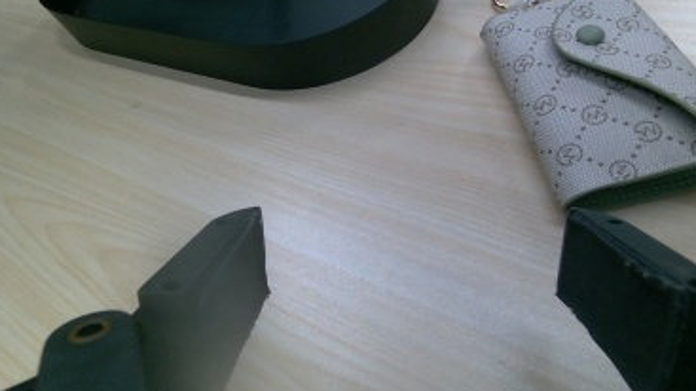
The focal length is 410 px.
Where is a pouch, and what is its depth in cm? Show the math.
Location: (621, 120)
Opposite edges: (530, 134), (688, 58)
Span in pixels = √((688 - 530)² + (134 - 58)²) = 175 px
Actual span ≈ 6.2 cm
Distance from the camera = focal length · actual span / span in pixels = 410 · 6.2 / 175 = 14.5 cm
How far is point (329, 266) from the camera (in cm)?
16.2
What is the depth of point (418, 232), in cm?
16.2
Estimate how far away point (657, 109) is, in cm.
14.5
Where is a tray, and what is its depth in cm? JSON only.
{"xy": [258, 52], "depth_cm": 20.2}
